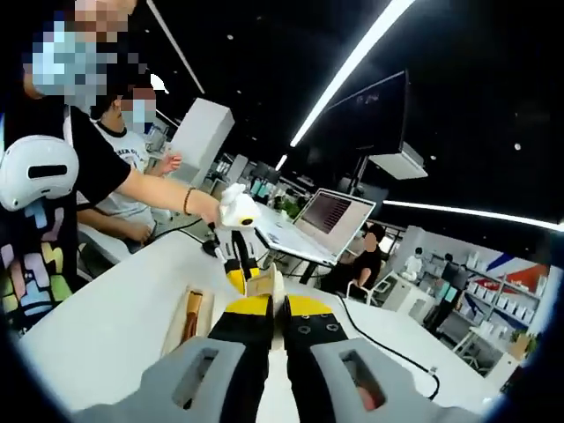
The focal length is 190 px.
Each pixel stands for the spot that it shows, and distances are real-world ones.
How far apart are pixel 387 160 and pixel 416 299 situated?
2597 mm

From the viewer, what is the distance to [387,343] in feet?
1.226

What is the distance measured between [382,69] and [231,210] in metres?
2.343

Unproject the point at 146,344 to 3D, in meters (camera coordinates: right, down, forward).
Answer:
(-0.153, 0.154, 0.130)

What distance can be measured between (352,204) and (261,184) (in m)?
3.637

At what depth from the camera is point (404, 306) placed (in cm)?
237.8

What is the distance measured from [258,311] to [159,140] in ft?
13.744

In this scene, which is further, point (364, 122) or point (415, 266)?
point (415, 266)

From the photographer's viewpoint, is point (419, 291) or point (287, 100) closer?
point (419, 291)

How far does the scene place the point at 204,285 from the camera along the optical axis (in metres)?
0.326

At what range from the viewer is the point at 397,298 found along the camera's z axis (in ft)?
8.239

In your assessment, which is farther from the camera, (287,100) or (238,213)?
(287,100)

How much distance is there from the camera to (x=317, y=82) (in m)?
2.373

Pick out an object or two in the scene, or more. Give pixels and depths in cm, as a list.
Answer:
- open laptop (329, 214): 71.7 cm
- black shirt (365, 255): 184.1 cm

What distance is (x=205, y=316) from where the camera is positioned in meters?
0.243

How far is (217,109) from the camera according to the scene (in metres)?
4.081

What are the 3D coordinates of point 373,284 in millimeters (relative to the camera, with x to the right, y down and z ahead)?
(1018, 792, 1722)

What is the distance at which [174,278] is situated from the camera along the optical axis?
0.292 m
